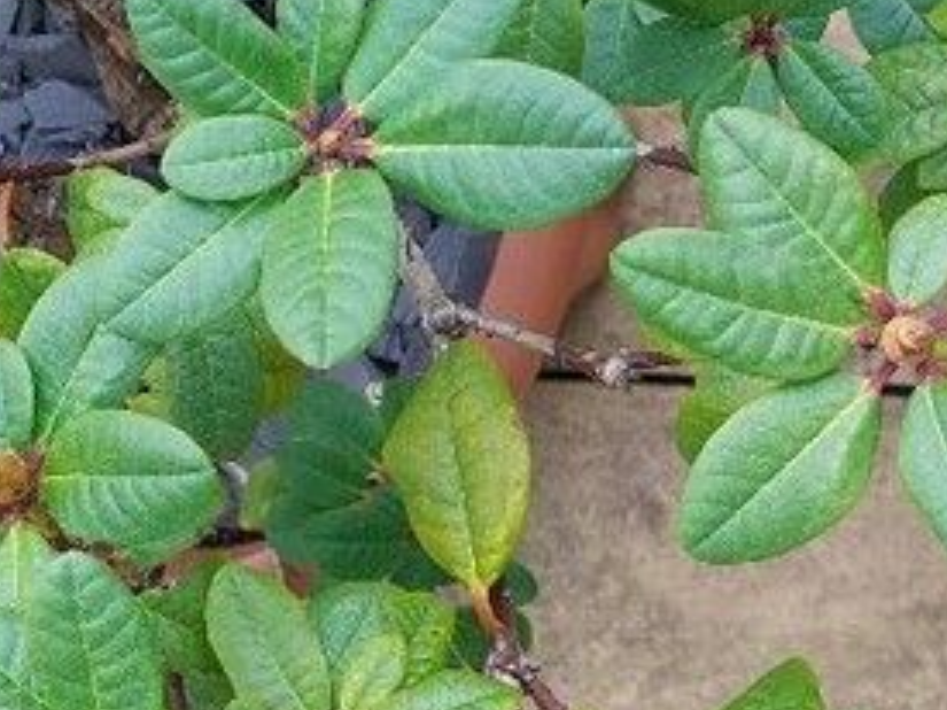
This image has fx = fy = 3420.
Measured from the camera, the terracotta plant pot at <545, 280> is 125 cm away.
